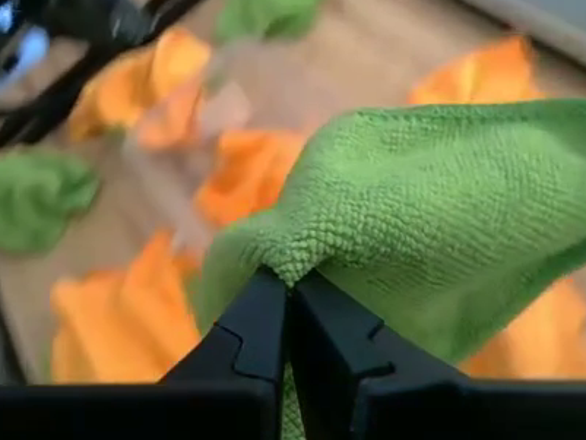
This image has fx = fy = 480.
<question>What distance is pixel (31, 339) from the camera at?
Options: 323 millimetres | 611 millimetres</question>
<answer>611 millimetres</answer>
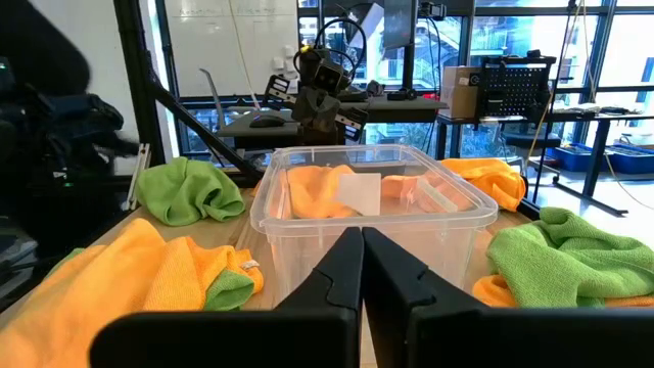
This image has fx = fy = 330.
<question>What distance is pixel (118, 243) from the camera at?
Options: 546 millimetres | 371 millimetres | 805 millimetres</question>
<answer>371 millimetres</answer>
